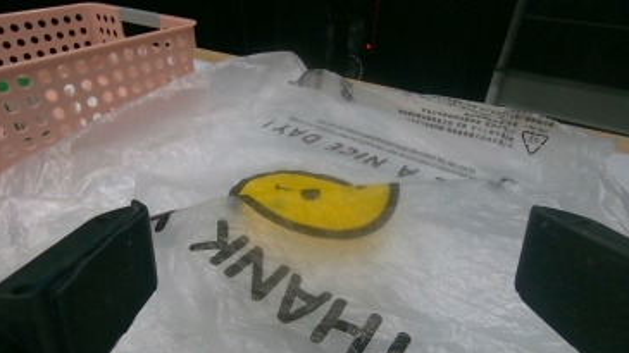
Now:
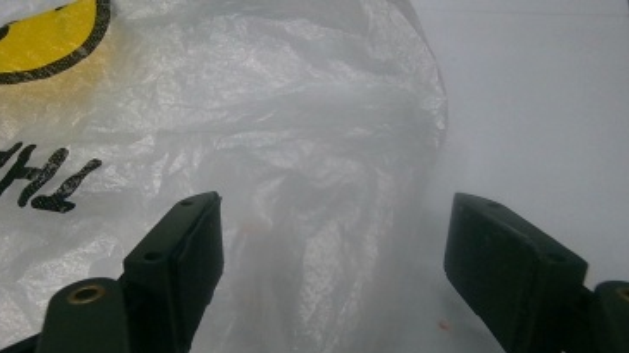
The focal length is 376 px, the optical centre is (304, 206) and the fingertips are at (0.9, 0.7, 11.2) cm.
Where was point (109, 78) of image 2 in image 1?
[398, 256]
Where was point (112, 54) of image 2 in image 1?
[398, 235]
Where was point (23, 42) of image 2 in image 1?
[330, 205]
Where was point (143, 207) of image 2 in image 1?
out of view
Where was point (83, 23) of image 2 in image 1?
[377, 203]
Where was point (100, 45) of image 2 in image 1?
[387, 225]
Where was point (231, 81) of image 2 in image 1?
[511, 294]
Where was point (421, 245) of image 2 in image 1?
out of view
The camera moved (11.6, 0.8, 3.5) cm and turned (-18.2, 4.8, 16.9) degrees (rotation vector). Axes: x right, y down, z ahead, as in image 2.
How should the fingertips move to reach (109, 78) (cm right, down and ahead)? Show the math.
Match in image 1: (398, 256)
Lens distortion: small
With the camera's turn undone = (398, 256) rotated by (18.2, -4.8, -16.9) degrees = (360, 112)
Disparity in x = 360 - 109 = 251 px
Pixels from centre = 360 - 304 = 56 px
Depth = (focal length * move right - pixels from centre * move ahead) / disparity = (376 * 11.6 - 56 * 3.5) / 251 = (4361.6 - 196) / 251 = 4165.6 / 251 = 16.6 cm
Right of the camera = (x - centre x) * depth / focal length = (109 - 304) * 16.6 / 376 = -8.6 cm
Down from the camera = (y - centre y) * depth / focal length = (78 - 206) * 16.6 / 376 = -5.7 cm
From the fingertips = (right, down, depth) - fingertips = (-8.6, -5.7, 16.6) - (0.9, 0.7, 11.2) = (-9.5, -6.4, 5.4) cm
Between the fingers? no
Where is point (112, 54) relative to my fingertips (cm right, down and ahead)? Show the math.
Match in image 1: (398, 235)
Lens distortion: small
With the camera's turn undone = (398, 235) rotated by (18.2, -4.8, -16.9) degrees = (355, 91)
Disparity in x = 355 - 112 = 243 px
Pixels from centre = 355 - 304 = 51 px
Depth = (focal length * move right - pixels from centre * move ahead) / disparity = (376 * 11.6 - 51 * 3.5) / 243 = (4361.6 - 178.5) / 243 = 4183.1 / 243 = 17.2 cm
Right of the camera = (x - centre x) * depth / focal length = (112 - 304) * 17.2 / 376 = -8.8 cm
Down from the camera = (y - centre y) * depth / focal length = (54 - 206) * 17.2 / 376 = -7.0 cm
From the fingertips = (right, down, depth) - fingertips = (-8.8, -7.0, 17.2) - (0.9, 0.7, 11.2) = (-9.7, -7.7, 6.0) cm
Between the fingers? no
